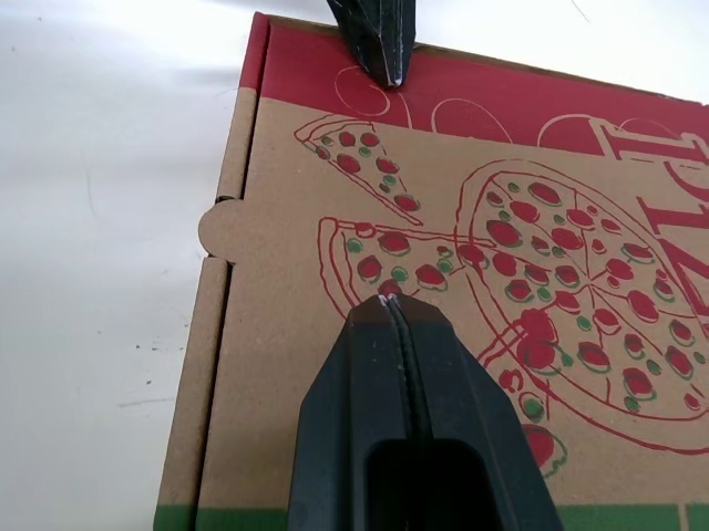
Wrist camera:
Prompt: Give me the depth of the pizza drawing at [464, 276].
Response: 4.8 inches

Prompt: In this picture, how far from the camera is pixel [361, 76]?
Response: 6.5 inches

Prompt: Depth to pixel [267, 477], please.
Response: 3.2 inches

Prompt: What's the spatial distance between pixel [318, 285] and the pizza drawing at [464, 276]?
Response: 1.6 inches

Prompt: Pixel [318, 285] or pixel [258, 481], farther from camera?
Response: pixel [318, 285]

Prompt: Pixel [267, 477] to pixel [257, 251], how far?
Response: 2.1 inches

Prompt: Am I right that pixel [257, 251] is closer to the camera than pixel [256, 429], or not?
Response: no

